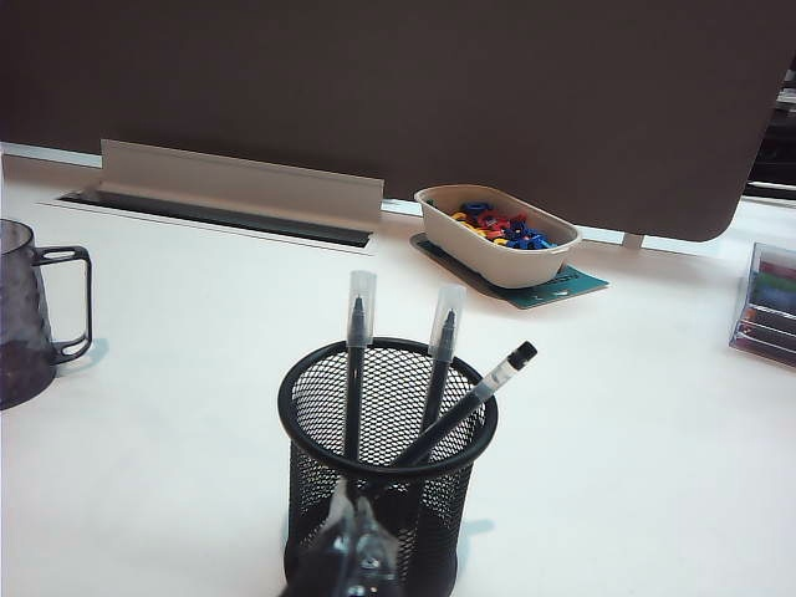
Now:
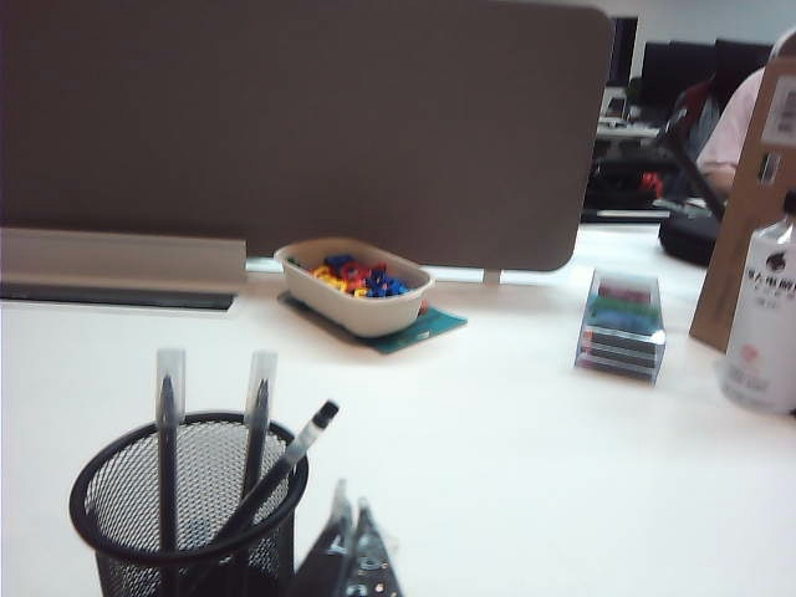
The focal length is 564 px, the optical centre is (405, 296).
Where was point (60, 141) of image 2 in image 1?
[221, 67]
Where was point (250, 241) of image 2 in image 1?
[387, 182]
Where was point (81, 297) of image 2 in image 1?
[231, 221]
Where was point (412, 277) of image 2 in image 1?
[555, 232]
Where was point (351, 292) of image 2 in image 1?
[491, 241]
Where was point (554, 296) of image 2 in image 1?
[701, 268]
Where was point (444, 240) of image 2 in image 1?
[587, 197]
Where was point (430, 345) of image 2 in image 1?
[570, 304]
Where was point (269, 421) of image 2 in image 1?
[453, 355]
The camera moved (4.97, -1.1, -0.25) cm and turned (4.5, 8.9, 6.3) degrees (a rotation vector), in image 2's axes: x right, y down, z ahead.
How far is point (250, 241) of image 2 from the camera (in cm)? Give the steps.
Same point in image 1: (387, 182)
Lens distortion: small
With the camera's turn undone = (387, 182) rotated by (-4.5, -8.9, -6.3) degrees = (289, 233)
Shift in x = 289 - 250 = 39 px
Pixels from centre = 289 - 405 = -116 px
Depth = (focal length · move right - pixels from centre · move ahead) / shift = (564 · 4.97 - (-116) · (-0.25)) / 39 = (2803.08 - 29) / 39 = 2774.08 / 39 = 71.1 cm
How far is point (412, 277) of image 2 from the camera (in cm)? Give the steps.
Same point in image 1: (555, 232)
Lens distortion: small
With the camera's turn undone = (555, 232) rotated by (-4.5, -8.9, -6.3) degrees = (458, 267)
Shift in x = 458 - 412 = 46 px
Pixels from centre = 458 - 405 = 53 px
Depth = (focal length · move right - pixels from centre · move ahead) / shift = (564 · 4.97 - 53 · (-0.25)) / 46 = (2803.08 - (-13.25)) / 46 = 2816.33 / 46 = 61.2 cm
